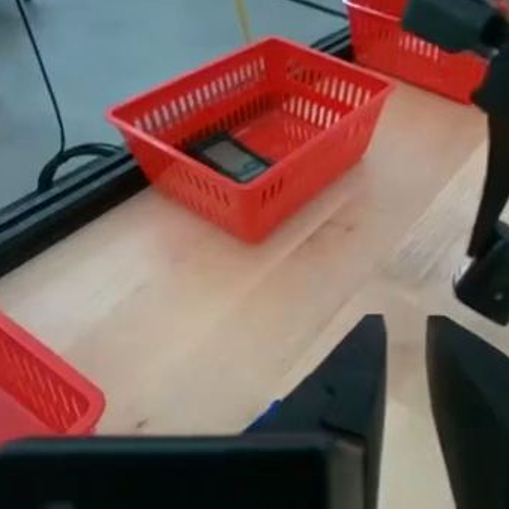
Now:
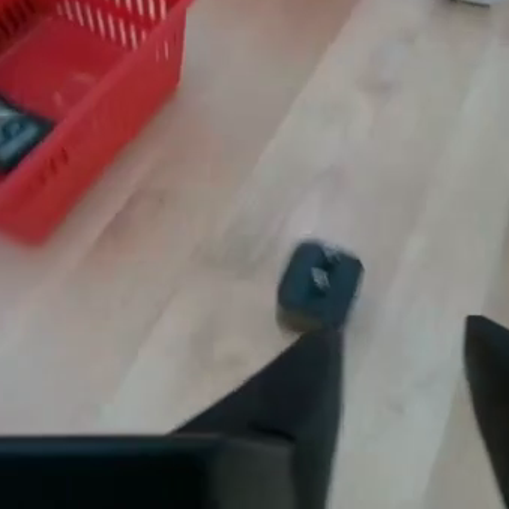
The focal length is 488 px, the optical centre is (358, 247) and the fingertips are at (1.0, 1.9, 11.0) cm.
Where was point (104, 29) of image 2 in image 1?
[315, 117]
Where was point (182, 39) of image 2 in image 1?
[376, 119]
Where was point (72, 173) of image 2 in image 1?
[285, 199]
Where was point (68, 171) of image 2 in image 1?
[282, 197]
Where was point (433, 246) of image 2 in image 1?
out of view
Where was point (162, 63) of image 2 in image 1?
[360, 132]
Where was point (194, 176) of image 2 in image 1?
[373, 216]
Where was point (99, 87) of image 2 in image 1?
[313, 140]
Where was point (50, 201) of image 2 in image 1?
[269, 215]
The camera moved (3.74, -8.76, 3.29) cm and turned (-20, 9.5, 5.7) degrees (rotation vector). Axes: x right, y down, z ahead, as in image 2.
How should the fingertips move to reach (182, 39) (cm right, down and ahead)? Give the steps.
Match in image 1: (376, 119)
Lens distortion: small
Corrected for the turn = (376, 119) rotated by (20, -9.5, -5.7) degrees = (265, -91)
Disparity in y = -91 - 39 = -130 px
Pixels from centre = -91 - 247 = -338 px
Depth = (focal length * move down - pixels from centre * move ahead) / disparity = (488 * (-8.76) - (-338) * 3.29) / (-130) = (-4274.88 - (-1112.02)) / (-130) = -3162.86 / (-130) = 24.3 cm
Right of the camera = (x - centre x) * depth / focal length = (182 - 358) * 24.3 / 488 = -8.8 cm
Down from the camera = (y - centre y) * depth / focal length = (39 - 247) * 24.3 / 488 = -10.4 cm
From the fingertips = (right, down, depth) - fingertips = (-8.8, -10.4, 24.3) - (1.0, 1.9, 11.0) = (-9.8, -12.3, 13.3) cm
Between the fingers? no
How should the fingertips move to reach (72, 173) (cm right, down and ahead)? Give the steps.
Match in image 1: (285, 199)
Lens distortion: small
Corrected for the turn = (285, 199) rotated by (20, -9.5, -5.7) degrees = (172, 20)
Disparity in y = 20 - 173 = -153 px
Pixels from centre = 20 - 247 = -227 px
Depth = (focal length * move down - pixels from centre * move ahead) / disparity = (488 * (-8.76) - (-227) * 3.29) / (-153) = (-4274.88 - (-746.83)) / (-153) = -3528.05 / (-153) = 23.1 cm
Right of the camera = (x - centre x) * depth / focal length = (72 - 358) * 23.1 / 488 = -13.5 cm
Down from the camera = (y - centre y) * depth / focal length = (173 - 247) * 23.1 / 488 = -3.5 cm
From the fingertips = (right, down, depth) - fingertips = (-13.5, -3.5, 23.1) - (1.0, 1.9, 11.0) = (-14.5, -5.4, 12.1) cm
Between the fingers? no
